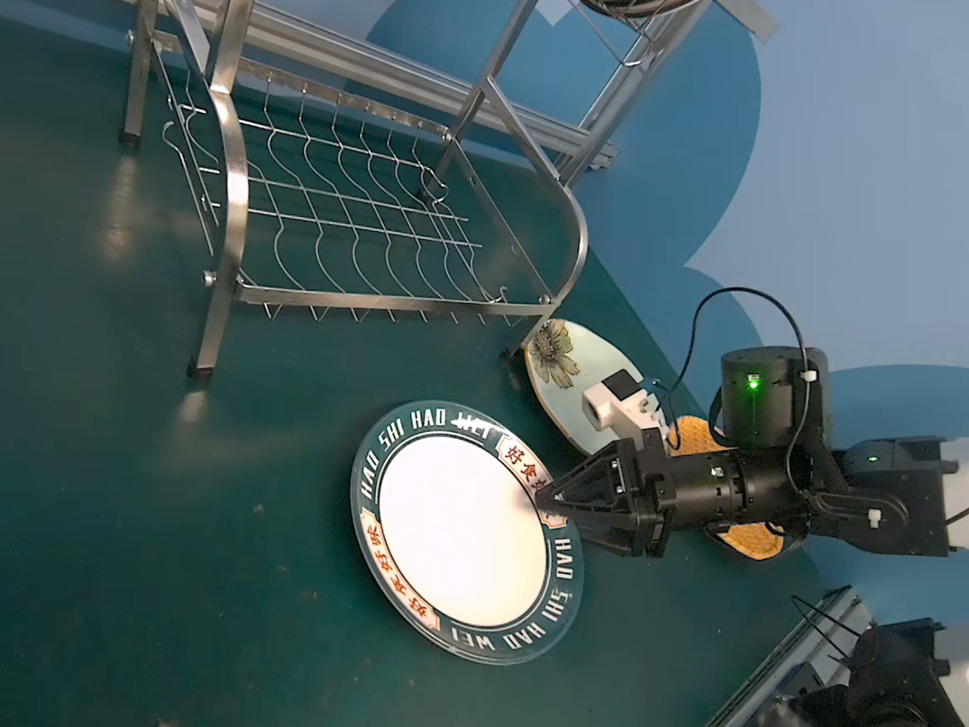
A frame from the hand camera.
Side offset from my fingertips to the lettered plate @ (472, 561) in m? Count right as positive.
+0.002
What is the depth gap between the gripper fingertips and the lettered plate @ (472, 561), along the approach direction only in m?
0.258
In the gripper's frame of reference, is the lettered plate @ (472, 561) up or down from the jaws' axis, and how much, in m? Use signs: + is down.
+0.193
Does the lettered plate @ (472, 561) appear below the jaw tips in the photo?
no
